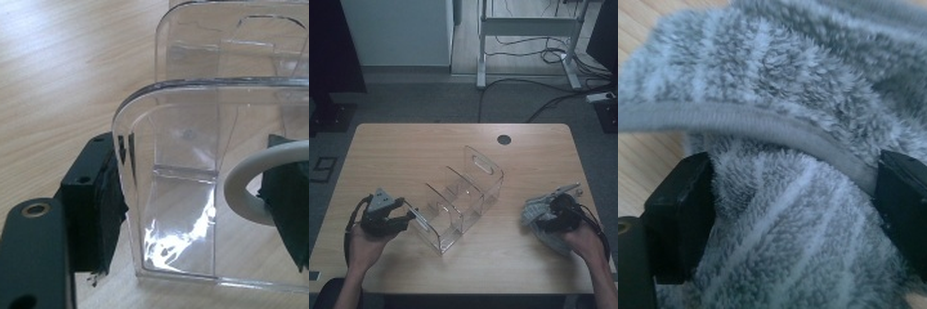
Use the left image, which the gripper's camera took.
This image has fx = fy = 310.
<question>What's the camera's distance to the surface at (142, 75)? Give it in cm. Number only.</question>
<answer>29.5</answer>
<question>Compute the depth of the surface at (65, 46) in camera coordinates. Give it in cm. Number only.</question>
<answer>32.4</answer>
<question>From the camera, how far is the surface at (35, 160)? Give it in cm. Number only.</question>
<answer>23.7</answer>
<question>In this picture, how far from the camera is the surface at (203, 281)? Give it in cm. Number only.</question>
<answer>18.1</answer>
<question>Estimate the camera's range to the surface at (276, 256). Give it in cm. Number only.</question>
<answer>18.9</answer>
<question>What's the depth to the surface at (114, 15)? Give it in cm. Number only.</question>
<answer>36.1</answer>
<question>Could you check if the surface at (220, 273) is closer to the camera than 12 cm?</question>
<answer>No.</answer>
